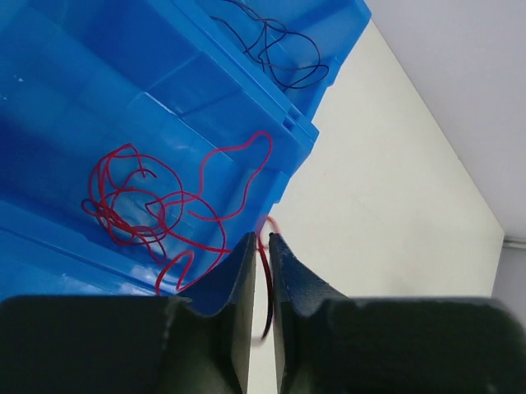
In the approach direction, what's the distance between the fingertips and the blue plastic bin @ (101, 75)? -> For the fingertips to be even with the blue plastic bin @ (101, 75), the arm must advance 17 cm.
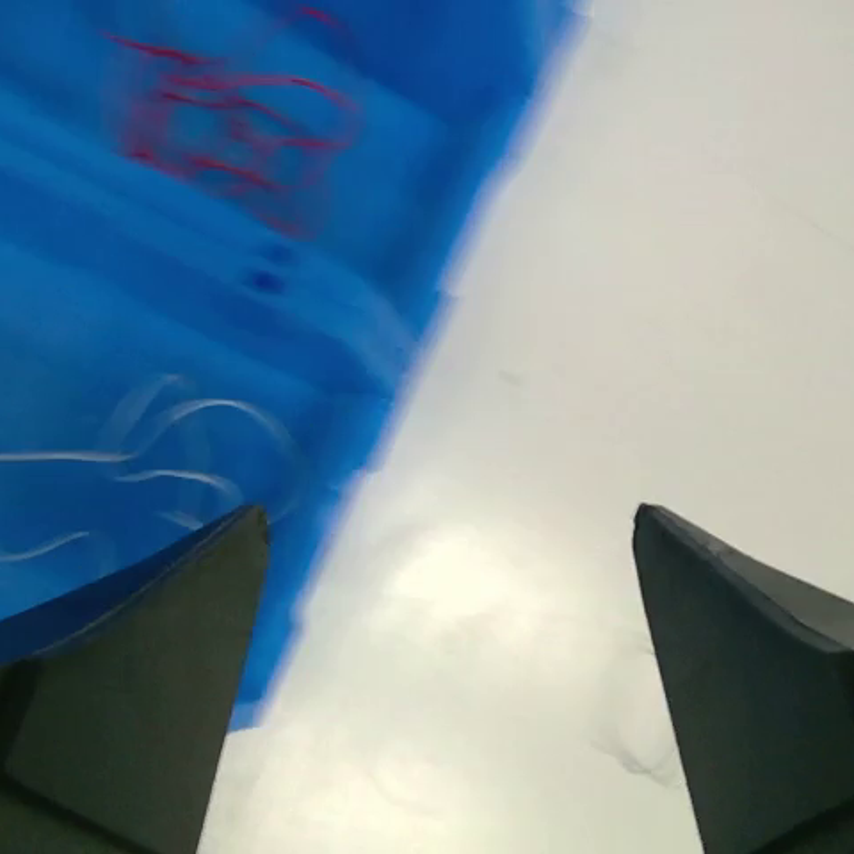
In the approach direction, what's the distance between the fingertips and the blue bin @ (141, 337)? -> For the fingertips to be even with the blue bin @ (141, 337), the arm must advance 15 cm.
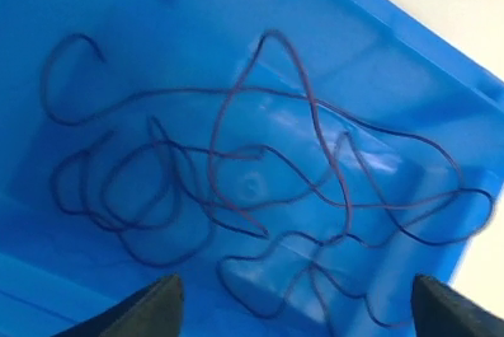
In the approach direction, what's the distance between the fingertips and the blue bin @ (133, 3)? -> For the fingertips to be even with the blue bin @ (133, 3), the arm must advance 17 cm.
